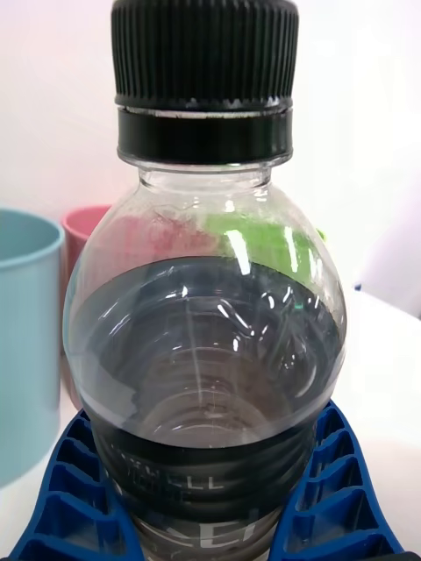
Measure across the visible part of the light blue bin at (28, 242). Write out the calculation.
Physical span ≈ 24.5 cm
Opposite edges: (32, 215), (32, 465)
Apparent span = 465 - 215 = 250 px
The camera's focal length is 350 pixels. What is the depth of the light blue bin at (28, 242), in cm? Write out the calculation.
Depth = focal length · physical span / apparent span = 350 · 24.5 / 250 = 34.3 cm
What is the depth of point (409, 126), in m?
0.750
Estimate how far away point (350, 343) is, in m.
0.656
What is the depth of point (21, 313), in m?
0.261
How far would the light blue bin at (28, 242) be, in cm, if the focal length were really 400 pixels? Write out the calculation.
Depth = focal length · physical span / apparent span = 400 · 24.5 / 250 = 39.2 cm
